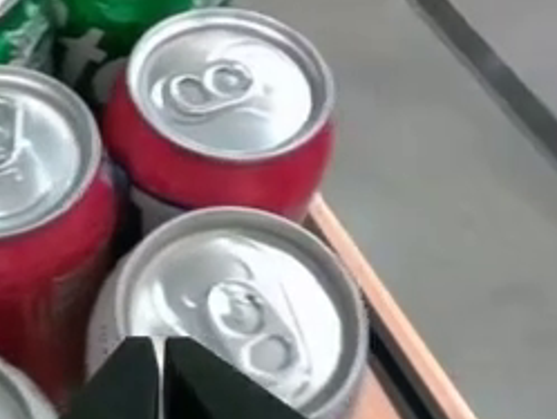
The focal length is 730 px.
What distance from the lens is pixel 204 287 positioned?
163mm

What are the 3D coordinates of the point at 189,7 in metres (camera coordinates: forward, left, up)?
(0.222, 0.027, 0.060)

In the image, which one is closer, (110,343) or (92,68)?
(110,343)

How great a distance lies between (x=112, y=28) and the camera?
220 mm

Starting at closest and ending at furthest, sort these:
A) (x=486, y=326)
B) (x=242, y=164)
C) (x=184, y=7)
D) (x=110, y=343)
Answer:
(x=110, y=343) < (x=242, y=164) < (x=184, y=7) < (x=486, y=326)

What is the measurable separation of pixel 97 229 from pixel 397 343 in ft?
0.65

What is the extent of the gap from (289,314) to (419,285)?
48.30 inches

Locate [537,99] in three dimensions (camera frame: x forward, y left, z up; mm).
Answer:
(1688, -519, 224)

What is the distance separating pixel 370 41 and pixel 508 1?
0.38m

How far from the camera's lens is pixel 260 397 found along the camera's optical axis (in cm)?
8.5

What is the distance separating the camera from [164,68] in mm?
198

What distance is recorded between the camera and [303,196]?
0.20 metres

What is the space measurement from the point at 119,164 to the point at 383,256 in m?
1.22

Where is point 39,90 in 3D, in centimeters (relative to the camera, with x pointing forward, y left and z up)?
(18.1, 6.1, 3.1)

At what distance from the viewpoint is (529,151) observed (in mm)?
1600

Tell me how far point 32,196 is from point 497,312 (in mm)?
1288

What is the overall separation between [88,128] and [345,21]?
1592 millimetres

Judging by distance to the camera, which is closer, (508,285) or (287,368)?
(287,368)

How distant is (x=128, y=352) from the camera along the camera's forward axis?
0.312 ft

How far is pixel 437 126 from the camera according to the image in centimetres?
158.4

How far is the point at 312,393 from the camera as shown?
0.15 metres

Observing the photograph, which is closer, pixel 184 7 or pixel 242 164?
pixel 242 164

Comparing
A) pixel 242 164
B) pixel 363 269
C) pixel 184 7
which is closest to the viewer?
pixel 242 164
